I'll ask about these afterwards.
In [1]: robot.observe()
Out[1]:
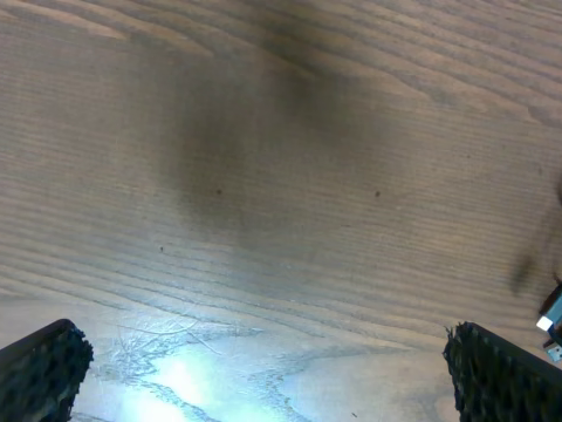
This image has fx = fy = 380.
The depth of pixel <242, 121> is two hundred sixty-four millimetres.
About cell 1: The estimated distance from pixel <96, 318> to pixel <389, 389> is two hundred six millimetres.
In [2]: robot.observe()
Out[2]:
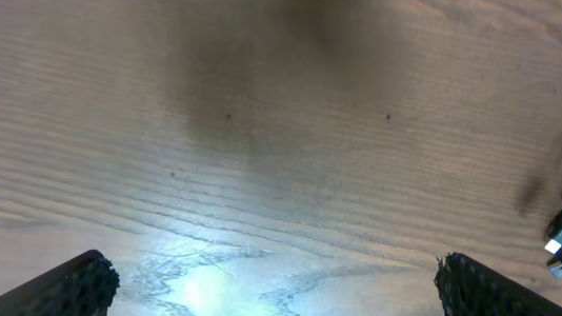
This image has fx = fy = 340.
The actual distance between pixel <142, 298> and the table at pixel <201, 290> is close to forty millimetres.
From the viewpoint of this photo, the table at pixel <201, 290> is two hundred thirty-six millimetres away.
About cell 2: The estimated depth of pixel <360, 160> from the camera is two hundred forty-two millimetres.
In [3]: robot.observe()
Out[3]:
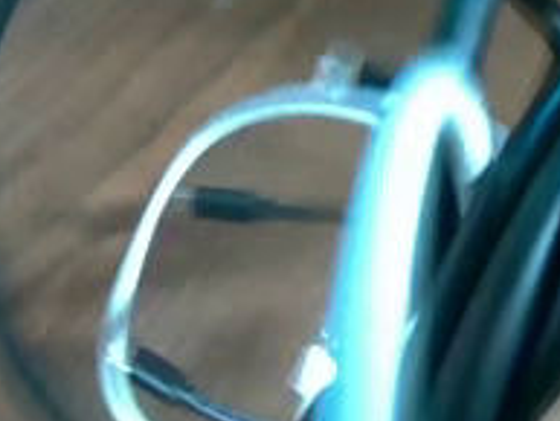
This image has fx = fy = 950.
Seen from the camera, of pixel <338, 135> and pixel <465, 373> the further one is pixel <338, 135>.
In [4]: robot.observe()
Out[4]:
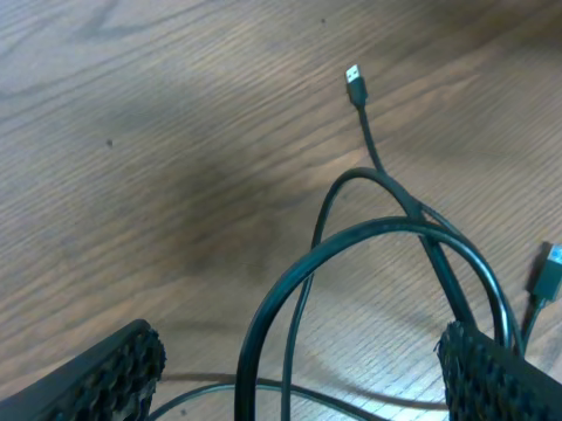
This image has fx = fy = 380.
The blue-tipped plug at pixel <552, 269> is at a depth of two hundred fifty-three millimetres.
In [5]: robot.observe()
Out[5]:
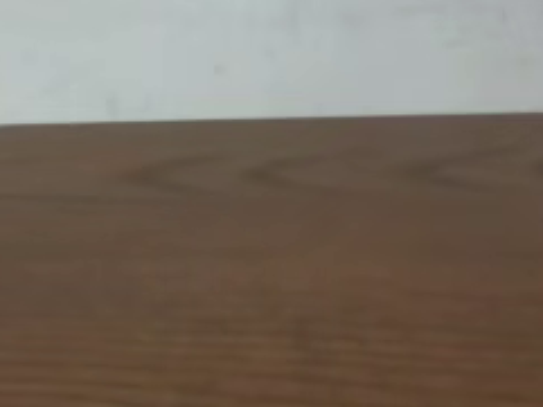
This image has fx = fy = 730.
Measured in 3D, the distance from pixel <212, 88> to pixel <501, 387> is three hundred forty-one millimetres.
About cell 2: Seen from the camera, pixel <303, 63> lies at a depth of two hundred thirty-four millimetres.
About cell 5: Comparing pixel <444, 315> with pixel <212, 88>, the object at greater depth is pixel <212, 88>.
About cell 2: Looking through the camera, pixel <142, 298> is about two hundred thirty-two millimetres away.
